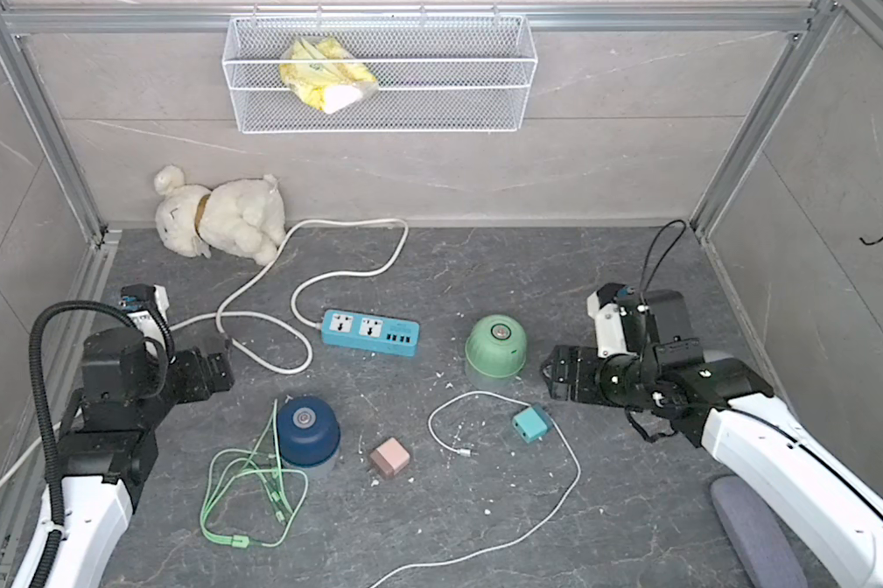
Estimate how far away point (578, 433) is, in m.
0.96
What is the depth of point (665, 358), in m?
0.64
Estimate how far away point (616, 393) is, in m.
0.72
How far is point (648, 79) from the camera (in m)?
1.03
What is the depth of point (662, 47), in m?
0.99
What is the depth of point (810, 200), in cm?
99.6
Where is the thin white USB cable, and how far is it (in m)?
(565, 441), 0.945 m
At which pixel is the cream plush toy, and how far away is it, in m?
(251, 211), 1.112 m
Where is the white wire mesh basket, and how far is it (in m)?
(469, 66), 0.929 m
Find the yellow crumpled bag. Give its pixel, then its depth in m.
(325, 73), 0.865 m
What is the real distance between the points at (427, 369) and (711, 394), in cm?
50.9
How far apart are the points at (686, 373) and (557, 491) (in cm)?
37.4
